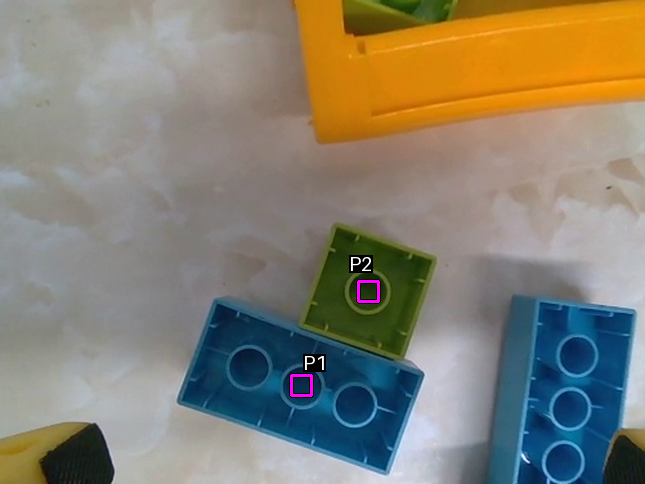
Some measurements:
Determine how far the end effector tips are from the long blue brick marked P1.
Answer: 5.9 centimeters
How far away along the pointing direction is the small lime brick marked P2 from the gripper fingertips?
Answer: 6.3 centimeters
